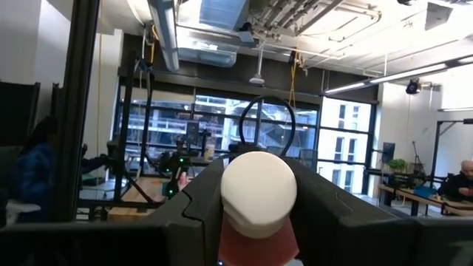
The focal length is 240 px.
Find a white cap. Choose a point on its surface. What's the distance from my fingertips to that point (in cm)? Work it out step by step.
Where the fingertips would meet: at (259, 172), depth: about 10.9 cm
White cap: at (259, 188), depth: about 8.5 cm
Ahead = object depth - fingertip depth = 8.5 - 10.9 = -2.4 cm
Right of the fingertips: about -0.2 cm
Down from the fingertips: about 0.2 cm
Total distance = sqrt(ahead^2 + right^2 + down^2) = sqrt((-2.4)^2 + (-0.2)^2 + 0.2^2) = 2.4 cm
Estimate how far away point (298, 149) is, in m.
4.513
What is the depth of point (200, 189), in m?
0.076
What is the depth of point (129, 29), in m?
3.698
